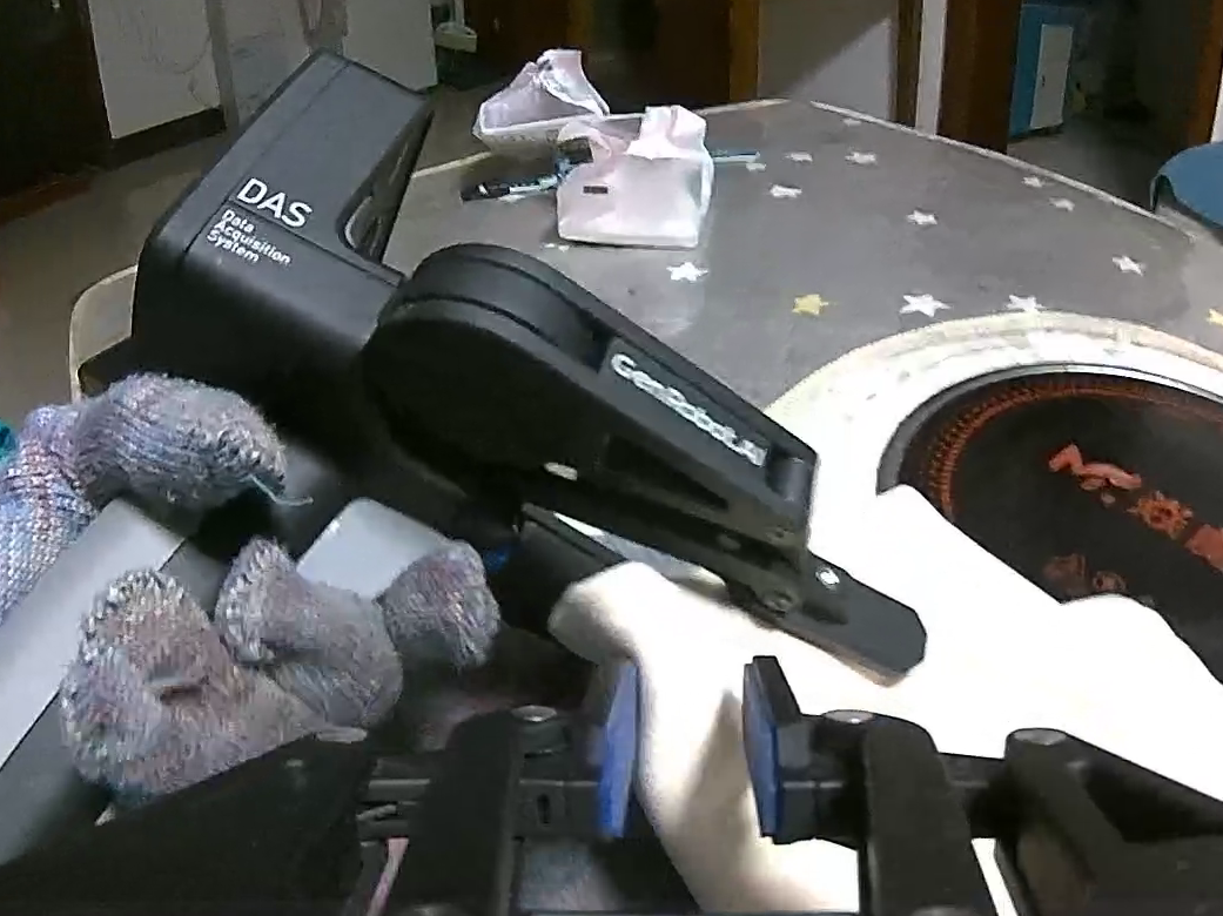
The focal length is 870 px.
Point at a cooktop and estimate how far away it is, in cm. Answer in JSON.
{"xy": [1161, 533], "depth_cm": 30.4}
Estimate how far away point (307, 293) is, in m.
0.148
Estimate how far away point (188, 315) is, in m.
0.146
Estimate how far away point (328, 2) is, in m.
3.577
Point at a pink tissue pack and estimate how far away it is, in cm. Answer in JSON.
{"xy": [632, 181], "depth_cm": 48.8}
